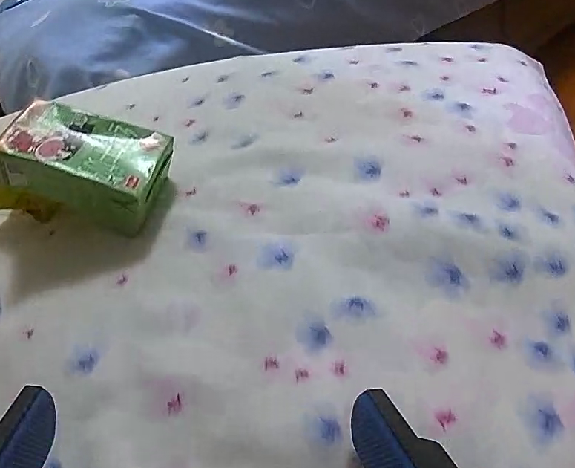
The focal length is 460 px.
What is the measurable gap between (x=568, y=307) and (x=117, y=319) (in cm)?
17.6

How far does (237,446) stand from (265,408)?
0.050ft

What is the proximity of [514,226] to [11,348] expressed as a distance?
22.6 cm

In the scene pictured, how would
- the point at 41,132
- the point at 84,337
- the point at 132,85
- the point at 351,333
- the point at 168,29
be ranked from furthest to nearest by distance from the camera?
the point at 168,29 → the point at 132,85 → the point at 41,132 → the point at 84,337 → the point at 351,333

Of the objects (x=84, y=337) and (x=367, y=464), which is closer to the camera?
(x=367, y=464)

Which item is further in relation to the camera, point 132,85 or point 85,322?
point 132,85

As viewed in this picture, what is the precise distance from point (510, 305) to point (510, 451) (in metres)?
0.051

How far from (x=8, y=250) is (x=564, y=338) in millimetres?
285

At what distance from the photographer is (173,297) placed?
18.2 cm

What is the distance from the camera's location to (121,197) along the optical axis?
0.203m

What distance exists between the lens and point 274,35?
566mm

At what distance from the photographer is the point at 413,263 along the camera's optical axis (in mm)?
166

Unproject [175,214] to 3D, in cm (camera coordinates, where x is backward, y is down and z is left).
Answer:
(-22.1, -1.0, 5.5)

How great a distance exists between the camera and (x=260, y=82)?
11.74 inches

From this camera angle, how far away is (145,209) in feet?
0.707

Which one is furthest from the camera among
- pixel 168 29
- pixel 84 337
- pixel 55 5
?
pixel 55 5

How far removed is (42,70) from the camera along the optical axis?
0.470 metres

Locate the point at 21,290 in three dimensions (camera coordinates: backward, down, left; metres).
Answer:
(-0.210, 0.028, 0.138)

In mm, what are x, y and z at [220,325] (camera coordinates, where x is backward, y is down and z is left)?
(-166, 34, 24)

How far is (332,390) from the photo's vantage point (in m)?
0.138

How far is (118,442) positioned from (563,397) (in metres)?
0.148

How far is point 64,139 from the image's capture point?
0.208 metres

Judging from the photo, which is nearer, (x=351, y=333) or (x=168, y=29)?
(x=351, y=333)
